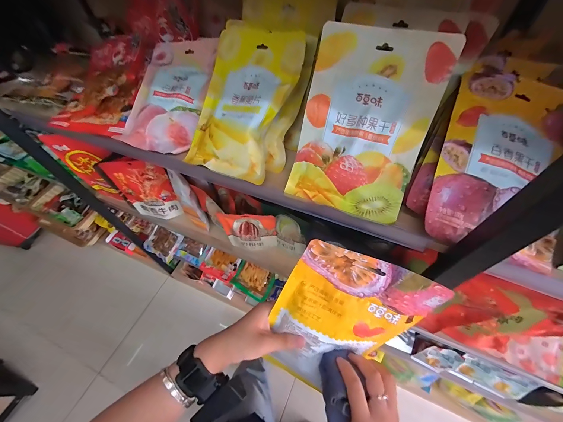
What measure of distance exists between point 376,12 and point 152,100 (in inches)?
16.07

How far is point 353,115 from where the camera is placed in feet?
1.134

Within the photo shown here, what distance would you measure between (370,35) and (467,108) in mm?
165

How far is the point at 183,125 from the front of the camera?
17.81 inches

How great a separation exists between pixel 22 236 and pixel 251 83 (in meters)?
1.999

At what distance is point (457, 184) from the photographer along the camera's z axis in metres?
0.320

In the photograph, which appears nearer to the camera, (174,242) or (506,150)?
(506,150)

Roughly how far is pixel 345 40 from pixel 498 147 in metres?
0.244

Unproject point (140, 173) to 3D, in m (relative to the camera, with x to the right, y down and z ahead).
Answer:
(-0.377, -0.100, 0.656)

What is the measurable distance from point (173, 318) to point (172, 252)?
615 millimetres

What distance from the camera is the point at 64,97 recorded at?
56.3 centimetres

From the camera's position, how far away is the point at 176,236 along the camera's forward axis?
1.070m

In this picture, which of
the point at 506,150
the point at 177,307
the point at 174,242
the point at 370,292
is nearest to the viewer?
the point at 370,292

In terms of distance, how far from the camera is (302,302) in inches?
12.19

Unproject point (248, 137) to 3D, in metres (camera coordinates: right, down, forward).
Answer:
(-0.052, -0.115, 0.387)

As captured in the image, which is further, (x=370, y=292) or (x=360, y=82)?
(x=360, y=82)

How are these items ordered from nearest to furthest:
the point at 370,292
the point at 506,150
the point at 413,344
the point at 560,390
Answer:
the point at 370,292 < the point at 506,150 < the point at 560,390 < the point at 413,344

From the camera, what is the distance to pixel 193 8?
0.549 m

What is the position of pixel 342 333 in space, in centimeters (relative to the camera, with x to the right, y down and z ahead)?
(7.8, 15.6, 31.4)

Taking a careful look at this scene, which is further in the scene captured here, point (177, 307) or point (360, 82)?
point (177, 307)

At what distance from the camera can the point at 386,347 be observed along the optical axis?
1.020 metres

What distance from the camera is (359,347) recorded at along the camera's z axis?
0.338m

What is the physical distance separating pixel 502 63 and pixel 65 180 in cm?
121.8
